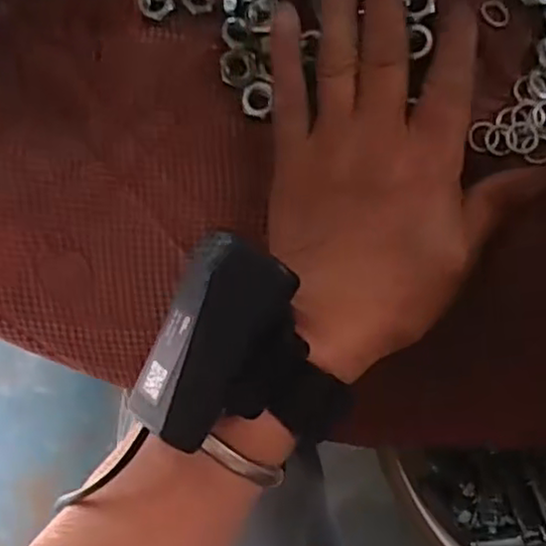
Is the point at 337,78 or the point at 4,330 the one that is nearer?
the point at 337,78

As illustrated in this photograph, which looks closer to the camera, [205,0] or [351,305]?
[351,305]

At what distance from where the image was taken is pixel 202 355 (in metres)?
0.216

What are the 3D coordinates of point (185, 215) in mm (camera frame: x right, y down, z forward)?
(-39, -25, 306)

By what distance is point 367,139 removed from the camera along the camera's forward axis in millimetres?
272

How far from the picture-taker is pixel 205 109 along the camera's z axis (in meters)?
0.309

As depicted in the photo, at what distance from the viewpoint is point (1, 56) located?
32.6 cm

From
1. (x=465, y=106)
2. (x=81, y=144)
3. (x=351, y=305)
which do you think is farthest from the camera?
(x=81, y=144)

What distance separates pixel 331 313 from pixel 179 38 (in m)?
0.154

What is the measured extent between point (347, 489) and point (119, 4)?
0.545 m

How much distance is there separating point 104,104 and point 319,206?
4.56 inches

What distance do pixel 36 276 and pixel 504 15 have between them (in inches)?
9.47

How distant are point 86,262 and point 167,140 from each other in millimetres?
66

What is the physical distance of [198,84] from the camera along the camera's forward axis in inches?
12.28

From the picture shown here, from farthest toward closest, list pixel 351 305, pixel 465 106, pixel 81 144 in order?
pixel 81 144
pixel 465 106
pixel 351 305

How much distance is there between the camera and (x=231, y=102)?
0.309m

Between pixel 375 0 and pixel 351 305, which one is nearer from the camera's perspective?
pixel 351 305

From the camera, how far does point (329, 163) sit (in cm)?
27.4

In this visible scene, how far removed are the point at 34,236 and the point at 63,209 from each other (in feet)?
0.058

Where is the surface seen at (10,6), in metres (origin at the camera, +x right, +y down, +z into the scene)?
(-0.124, -0.125, 0.334)

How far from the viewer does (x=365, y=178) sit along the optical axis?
0.871 feet

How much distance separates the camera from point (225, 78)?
31.2cm

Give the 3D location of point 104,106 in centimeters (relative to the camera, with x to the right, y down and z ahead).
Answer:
(-7.6, -7.4, 31.3)
